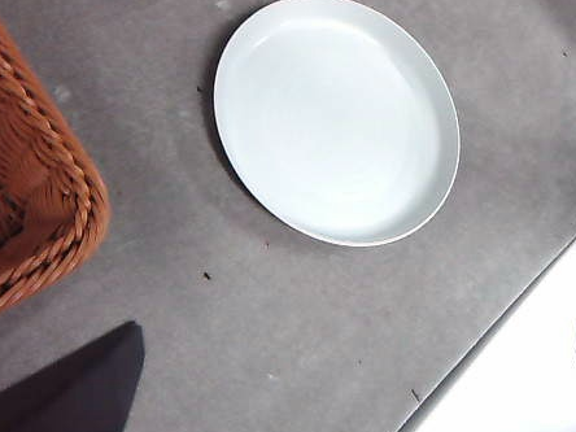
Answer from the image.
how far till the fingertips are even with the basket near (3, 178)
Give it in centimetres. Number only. 18.8
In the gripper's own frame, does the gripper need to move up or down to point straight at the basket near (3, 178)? down
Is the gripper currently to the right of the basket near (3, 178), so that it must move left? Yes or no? Yes
